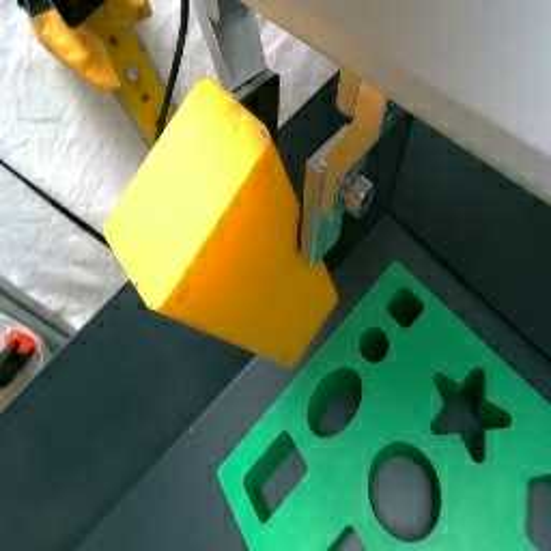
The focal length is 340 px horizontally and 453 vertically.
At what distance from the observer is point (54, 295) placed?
0.37 m

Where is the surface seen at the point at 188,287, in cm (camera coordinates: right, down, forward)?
(-2.8, 0.3, 11.5)

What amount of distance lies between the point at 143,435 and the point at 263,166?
0.33 metres

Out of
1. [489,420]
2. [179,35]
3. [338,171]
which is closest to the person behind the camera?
[338,171]

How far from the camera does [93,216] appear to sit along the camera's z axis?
13.74 inches

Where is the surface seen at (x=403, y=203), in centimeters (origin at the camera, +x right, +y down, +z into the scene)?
(15.7, -6.3, 39.1)

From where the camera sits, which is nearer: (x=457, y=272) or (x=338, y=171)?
(x=338, y=171)

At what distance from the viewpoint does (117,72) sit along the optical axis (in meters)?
0.26

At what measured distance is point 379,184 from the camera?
0.39 meters

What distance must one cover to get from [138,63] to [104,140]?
0.09 metres

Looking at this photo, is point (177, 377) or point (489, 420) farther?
point (177, 377)

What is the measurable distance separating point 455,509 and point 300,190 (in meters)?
0.24

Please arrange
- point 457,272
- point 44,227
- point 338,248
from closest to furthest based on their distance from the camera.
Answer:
point 44,227 < point 457,272 < point 338,248

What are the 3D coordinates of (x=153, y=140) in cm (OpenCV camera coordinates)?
(-10.6, -9.3, 30.7)

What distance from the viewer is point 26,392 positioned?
294 mm

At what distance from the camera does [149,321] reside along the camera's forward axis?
0.32 m

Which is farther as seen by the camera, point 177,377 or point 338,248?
point 338,248

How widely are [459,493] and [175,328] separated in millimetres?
265

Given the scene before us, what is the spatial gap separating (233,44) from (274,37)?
0.29 m

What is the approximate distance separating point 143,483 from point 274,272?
321 mm

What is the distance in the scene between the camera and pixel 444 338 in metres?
0.29

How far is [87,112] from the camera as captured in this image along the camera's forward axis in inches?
12.47

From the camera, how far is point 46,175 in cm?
31.0
